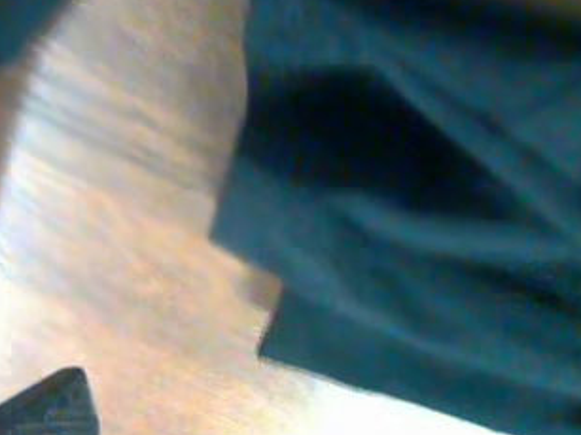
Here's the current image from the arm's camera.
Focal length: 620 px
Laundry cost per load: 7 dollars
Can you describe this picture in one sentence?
A blurry close-up shows dark teal fabric with folds lying on a light brown surface that looks like wood, with dark shapes at the left edge.
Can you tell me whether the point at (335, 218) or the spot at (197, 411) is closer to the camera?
the point at (335, 218)
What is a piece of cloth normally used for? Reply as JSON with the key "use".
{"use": "making clothes, covering things or wiping surfaces"}
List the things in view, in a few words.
Dark folded fabric, light brown surface, dark shapes at left edge
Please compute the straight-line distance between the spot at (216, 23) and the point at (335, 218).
59 mm
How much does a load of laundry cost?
A load of laundry costs 7 dollars.
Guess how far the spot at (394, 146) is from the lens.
160 mm
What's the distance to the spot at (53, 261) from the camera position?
198 mm
